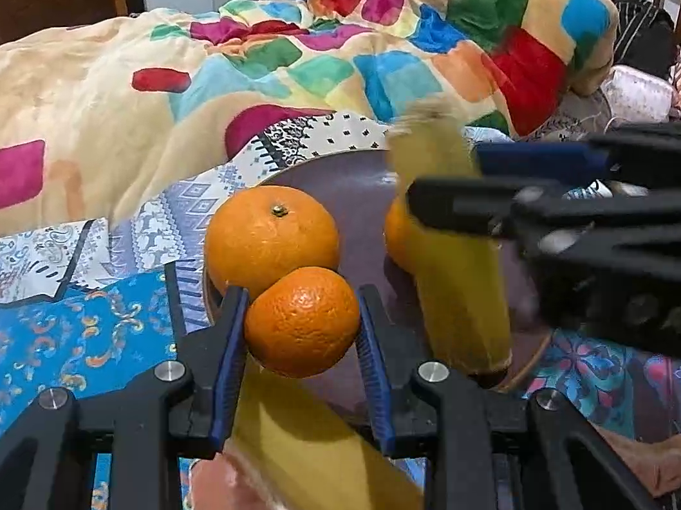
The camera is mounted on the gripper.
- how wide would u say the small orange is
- About 3.2 centimetres, judging by the image.
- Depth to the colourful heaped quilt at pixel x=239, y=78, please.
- Around 45.3 centimetres.
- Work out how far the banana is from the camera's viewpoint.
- The depth is 13.3 centimetres.
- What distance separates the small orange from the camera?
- That's 9.5 centimetres.
